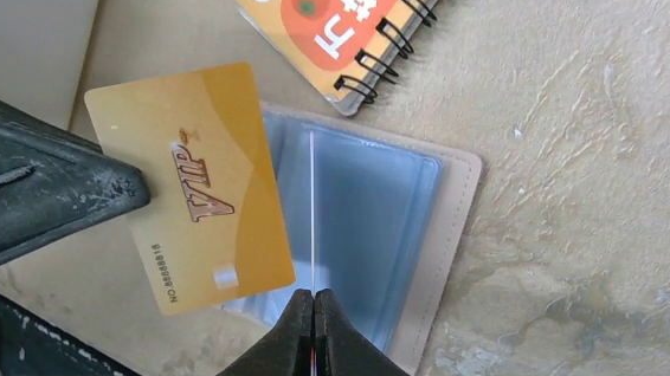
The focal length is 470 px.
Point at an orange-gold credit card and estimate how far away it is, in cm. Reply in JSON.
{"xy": [211, 240], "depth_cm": 16.5}
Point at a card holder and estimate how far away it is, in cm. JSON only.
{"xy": [369, 189], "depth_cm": 18.6}
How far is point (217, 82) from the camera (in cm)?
14.8
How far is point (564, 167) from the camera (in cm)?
15.3
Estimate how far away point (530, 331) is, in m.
0.167
